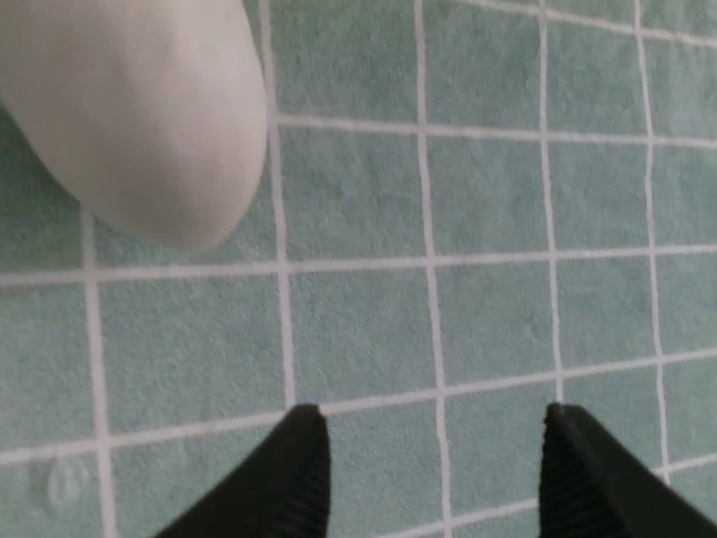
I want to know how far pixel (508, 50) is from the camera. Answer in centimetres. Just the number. 23.8
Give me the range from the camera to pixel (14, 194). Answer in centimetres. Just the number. 17.8
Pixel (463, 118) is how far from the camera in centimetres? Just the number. 23.1
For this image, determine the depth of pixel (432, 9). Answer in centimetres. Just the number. 22.6
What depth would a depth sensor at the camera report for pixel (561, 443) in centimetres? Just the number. 10.1
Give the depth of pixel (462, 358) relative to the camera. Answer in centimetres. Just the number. 22.8
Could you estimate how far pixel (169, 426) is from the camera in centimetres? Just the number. 19.0
